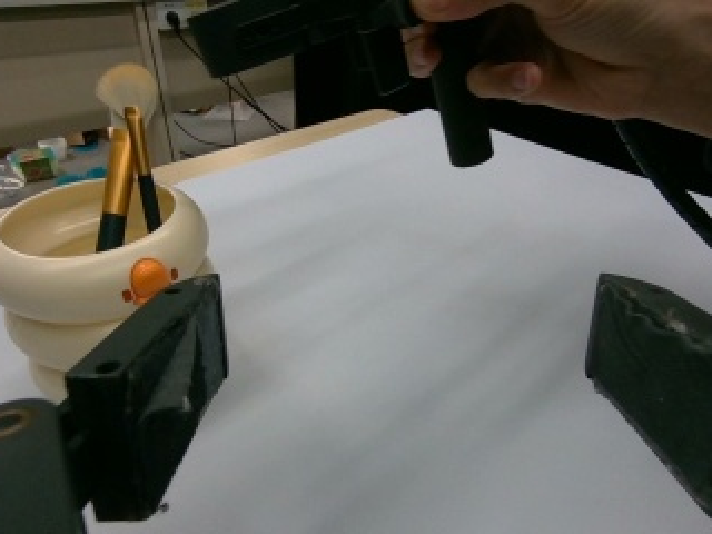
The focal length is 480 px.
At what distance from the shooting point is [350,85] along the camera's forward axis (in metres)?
1.50

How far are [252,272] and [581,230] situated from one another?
11.54 inches

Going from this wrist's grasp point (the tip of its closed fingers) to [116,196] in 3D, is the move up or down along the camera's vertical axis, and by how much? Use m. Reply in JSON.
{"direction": "up", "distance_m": 0.045}

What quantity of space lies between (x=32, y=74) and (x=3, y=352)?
4.703 feet

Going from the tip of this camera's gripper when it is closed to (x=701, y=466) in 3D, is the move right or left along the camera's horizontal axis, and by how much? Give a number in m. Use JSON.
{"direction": "right", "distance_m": 0.038}

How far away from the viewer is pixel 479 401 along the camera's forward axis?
27.2 centimetres

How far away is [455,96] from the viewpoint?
243mm

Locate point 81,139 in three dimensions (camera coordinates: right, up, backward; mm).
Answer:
(-1251, 583, -2223)

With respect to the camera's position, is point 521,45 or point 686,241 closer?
point 521,45

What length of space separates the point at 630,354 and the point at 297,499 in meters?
0.18

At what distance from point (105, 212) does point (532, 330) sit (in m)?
0.27

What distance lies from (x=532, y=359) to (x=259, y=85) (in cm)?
175.7

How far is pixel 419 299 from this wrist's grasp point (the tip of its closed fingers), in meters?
0.24

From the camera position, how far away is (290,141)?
637 mm

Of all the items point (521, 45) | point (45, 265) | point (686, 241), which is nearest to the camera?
point (45, 265)

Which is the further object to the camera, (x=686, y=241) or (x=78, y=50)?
(x=78, y=50)

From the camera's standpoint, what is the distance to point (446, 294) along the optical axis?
35.2 centimetres

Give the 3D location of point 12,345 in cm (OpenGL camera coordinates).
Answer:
(-21.1, -4.9, -30.0)

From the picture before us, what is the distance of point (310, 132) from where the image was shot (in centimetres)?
66.6

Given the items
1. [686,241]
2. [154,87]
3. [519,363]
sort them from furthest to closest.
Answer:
[686,241]
[519,363]
[154,87]

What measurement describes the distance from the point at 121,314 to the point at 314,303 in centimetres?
14.5

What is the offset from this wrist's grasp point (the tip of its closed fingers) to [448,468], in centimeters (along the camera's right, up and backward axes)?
(3.3, -9.2, -12.4)

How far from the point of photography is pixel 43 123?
1466 mm

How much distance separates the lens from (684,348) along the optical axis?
0.236ft

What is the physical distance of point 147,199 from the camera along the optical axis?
25.3 cm

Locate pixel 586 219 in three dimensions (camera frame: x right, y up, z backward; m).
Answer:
(0.219, 0.045, -0.451)

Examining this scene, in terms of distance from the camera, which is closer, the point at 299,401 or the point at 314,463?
the point at 314,463
